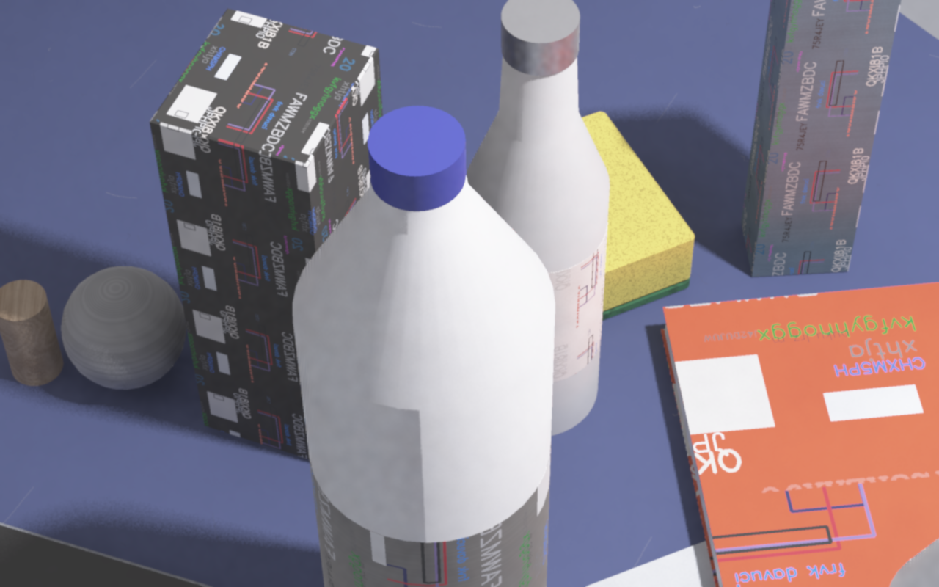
From where the picture was taken, the bottle at pixel (427, 376) is about 66.9 centimeters away.
Seen from the camera, the box at pixel (260, 203) lies at a depth of 82.1 centimeters.
Along the camera's viewing axis, the cylinder at pixel (29, 333) is 94.8 centimeters out.
The ball at pixel (123, 327) lies at roughly 93.4 centimeters from the camera.
The photo places pixel (781, 585) at a depth of 88.0 centimeters.
The photo places pixel (0, 291) at a depth of 95.1 centimeters.
The estimated depth of pixel (611, 136) from the camera is 102.4 centimeters.
